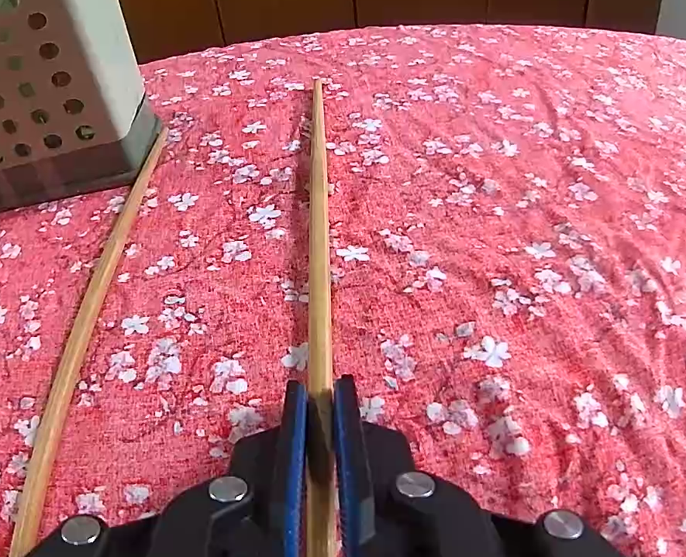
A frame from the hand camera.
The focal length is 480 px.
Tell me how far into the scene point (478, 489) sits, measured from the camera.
10.7 centimeters

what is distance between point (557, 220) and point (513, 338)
6.0 centimeters

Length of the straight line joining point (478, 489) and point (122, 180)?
18.5 centimeters

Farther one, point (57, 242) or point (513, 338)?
point (57, 242)

